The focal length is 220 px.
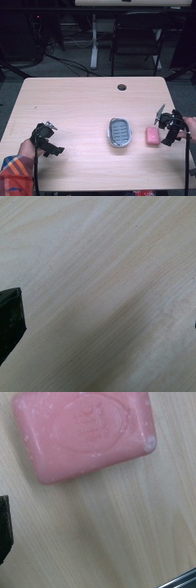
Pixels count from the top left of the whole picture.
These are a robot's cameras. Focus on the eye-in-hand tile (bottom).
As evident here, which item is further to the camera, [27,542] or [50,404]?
[27,542]

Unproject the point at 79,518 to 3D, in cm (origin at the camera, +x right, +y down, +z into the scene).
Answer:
(-1.3, 2.1, 15.9)

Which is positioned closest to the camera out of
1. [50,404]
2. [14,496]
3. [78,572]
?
[50,404]

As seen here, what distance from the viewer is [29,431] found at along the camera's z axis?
0.114 meters

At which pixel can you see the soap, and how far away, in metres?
(84, 425), 0.117 metres

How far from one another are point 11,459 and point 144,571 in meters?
0.136

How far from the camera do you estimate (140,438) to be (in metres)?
0.124

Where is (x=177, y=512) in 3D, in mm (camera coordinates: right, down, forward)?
(64, 18, 173)

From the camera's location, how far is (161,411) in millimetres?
153

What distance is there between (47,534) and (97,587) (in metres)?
0.062

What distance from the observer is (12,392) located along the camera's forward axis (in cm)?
13.3

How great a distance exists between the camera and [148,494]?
0.542 feet

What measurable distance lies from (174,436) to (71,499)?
8.9 centimetres

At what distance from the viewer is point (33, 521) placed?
0.501 feet

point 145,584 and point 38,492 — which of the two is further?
point 145,584

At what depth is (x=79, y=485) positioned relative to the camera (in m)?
0.154

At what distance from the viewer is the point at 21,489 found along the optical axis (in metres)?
0.146
